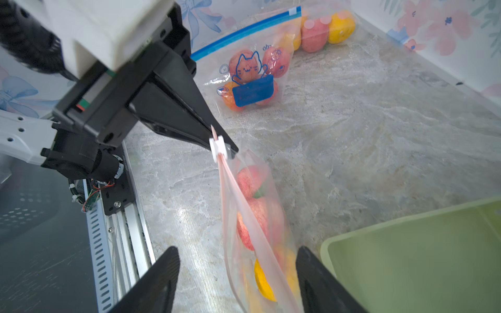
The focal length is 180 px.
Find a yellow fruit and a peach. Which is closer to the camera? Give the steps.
Yellow fruit: at (341, 26), depth ~ 41.2 cm
Peach: at (277, 56), depth ~ 35.4 cm
Comparison: 35.4 < 41.2
Closer to the camera: peach
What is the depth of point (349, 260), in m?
0.295
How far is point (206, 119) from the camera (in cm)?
12.5
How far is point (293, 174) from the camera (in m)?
0.365
